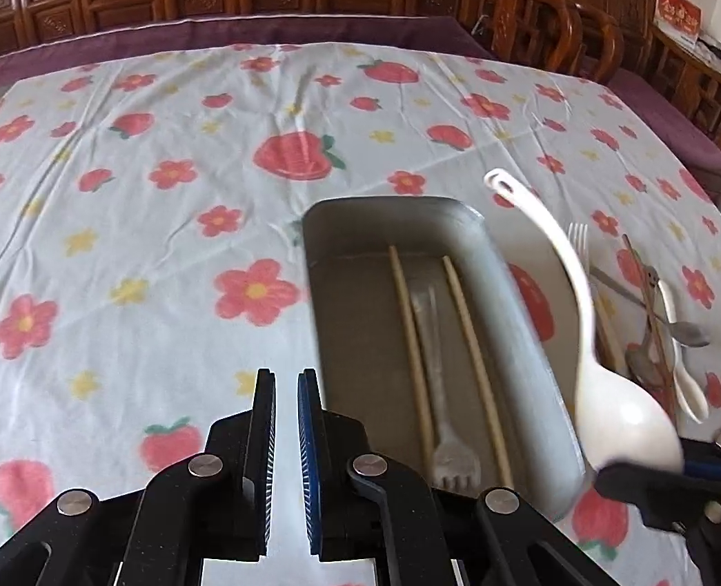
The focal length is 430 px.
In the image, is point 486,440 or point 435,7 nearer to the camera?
point 486,440

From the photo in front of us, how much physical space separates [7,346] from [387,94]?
47.4 centimetres

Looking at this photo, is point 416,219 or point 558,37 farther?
point 558,37

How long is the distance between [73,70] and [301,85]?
1.246 ft

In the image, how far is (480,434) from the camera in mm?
236

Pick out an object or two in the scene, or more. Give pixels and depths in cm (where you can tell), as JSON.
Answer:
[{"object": "clear fork", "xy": [447, 467]}, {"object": "flowered cloth", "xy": [95, 221], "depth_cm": 29.6}]

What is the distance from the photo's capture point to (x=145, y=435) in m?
0.206

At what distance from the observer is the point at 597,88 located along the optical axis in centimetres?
66.1

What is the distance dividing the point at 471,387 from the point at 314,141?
0.894ft

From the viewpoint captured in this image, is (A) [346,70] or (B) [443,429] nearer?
(B) [443,429]

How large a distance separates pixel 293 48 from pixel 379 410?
20.90 inches

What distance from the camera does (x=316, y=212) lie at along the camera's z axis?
0.258 m

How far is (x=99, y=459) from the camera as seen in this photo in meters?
0.191

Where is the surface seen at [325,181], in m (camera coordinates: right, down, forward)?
(-0.029, -0.095, 0.356)

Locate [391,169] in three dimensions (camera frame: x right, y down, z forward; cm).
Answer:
(3.1, -11.3, 38.0)

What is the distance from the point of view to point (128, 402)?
21.5cm

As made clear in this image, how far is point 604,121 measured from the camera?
554 mm

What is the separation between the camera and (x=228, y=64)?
19.39 inches
